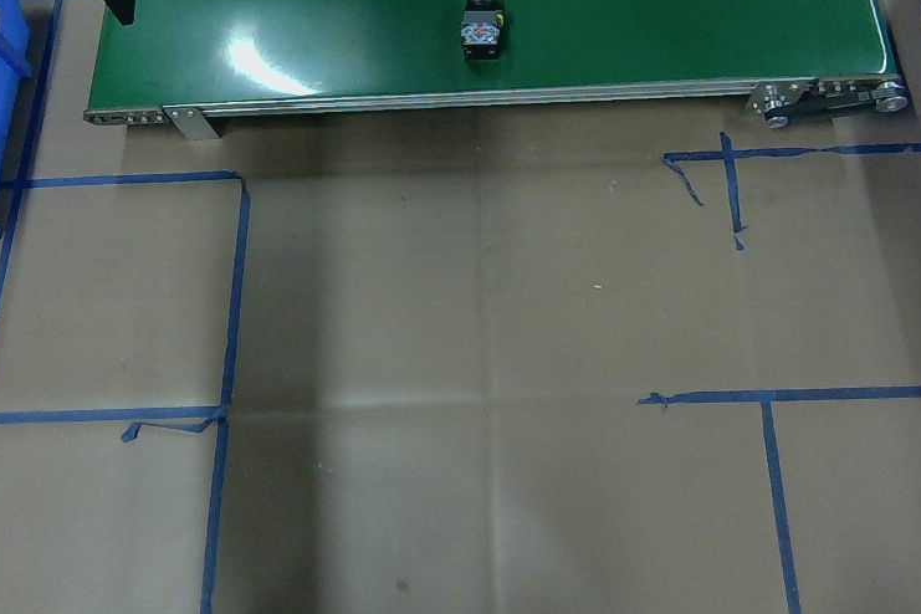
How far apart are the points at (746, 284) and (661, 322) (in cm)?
9.1
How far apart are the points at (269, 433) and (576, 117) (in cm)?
43.0
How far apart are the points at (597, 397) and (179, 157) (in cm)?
48.8
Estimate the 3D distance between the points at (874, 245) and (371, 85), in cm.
50.8
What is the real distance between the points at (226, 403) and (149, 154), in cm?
28.1
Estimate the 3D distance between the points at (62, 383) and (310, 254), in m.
0.256
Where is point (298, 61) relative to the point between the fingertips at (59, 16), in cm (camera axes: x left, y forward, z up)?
-10.3, 29.3, 1.0
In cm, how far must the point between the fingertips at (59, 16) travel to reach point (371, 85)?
32.8
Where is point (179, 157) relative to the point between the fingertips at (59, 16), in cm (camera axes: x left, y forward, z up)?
3.0, 33.3, -8.5
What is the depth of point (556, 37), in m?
0.864
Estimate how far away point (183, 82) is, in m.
0.864
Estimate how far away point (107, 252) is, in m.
0.868
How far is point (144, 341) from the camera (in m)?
0.829
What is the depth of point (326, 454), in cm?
77.6
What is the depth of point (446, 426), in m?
0.779
